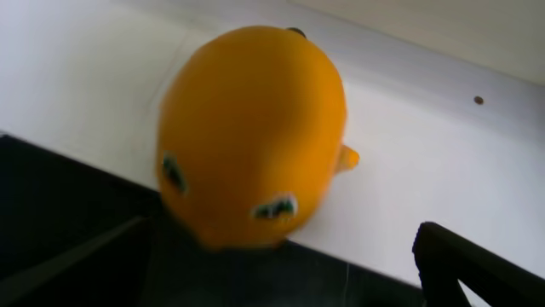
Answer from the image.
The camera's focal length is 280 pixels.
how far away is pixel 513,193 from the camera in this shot Approximately 7.9in.
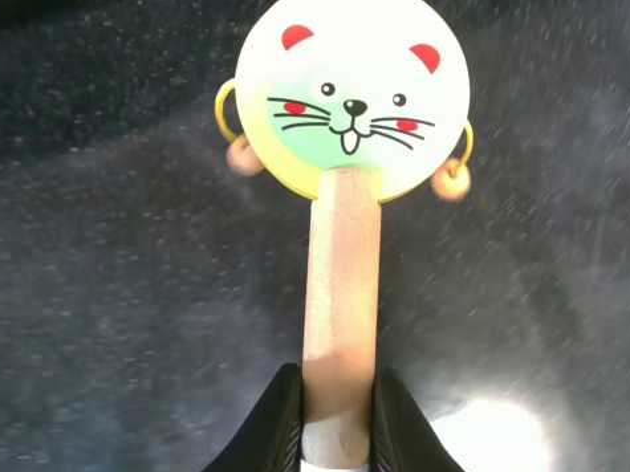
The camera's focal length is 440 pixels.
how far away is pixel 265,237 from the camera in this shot Approximately 8.6in.
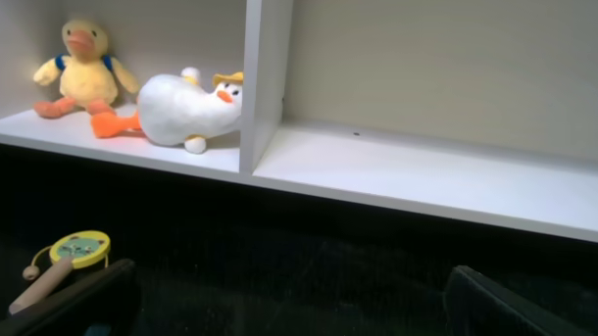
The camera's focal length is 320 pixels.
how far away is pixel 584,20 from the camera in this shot Approximately 14.7in.
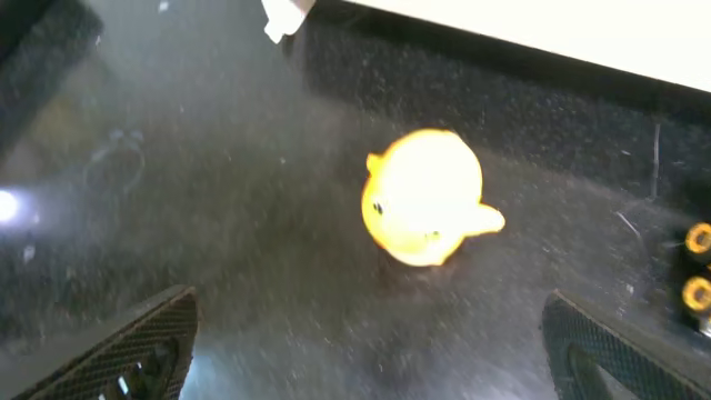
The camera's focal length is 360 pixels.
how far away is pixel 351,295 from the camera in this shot Approximately 11.3in.
